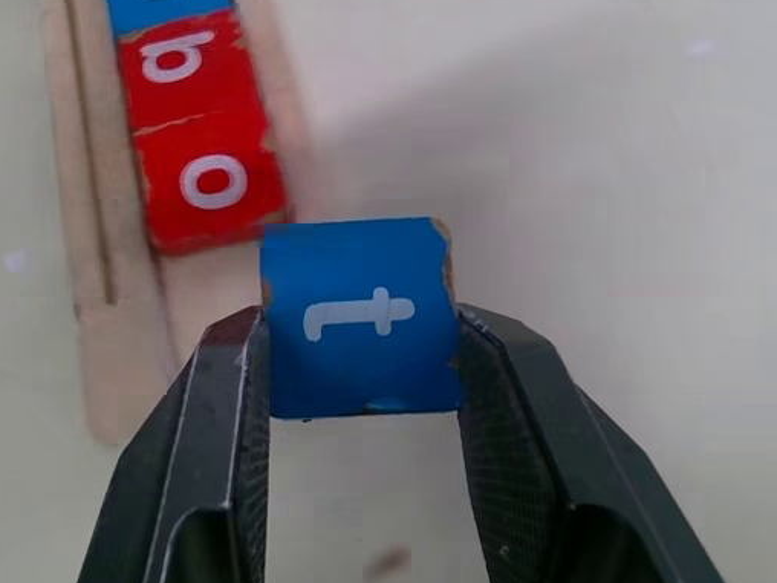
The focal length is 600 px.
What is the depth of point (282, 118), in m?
0.148
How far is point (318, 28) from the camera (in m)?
0.158
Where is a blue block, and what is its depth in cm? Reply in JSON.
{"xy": [355, 291], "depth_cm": 9.5}
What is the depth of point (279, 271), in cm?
9.8
